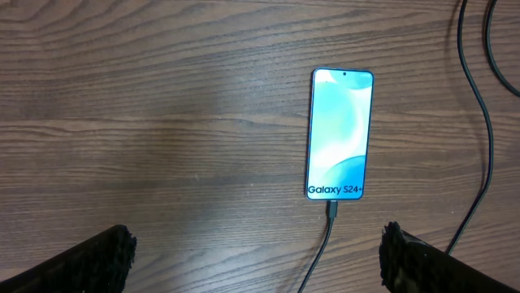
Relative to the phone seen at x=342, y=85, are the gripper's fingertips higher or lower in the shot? The gripper's fingertips are lower in the shot.
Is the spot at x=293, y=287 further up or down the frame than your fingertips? The spot at x=293, y=287 is further down in the frame.
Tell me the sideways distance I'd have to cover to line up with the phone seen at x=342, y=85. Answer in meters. My estimate is 0.096 m to the right.
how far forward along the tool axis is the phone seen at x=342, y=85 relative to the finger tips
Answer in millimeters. About 238 mm along the axis.
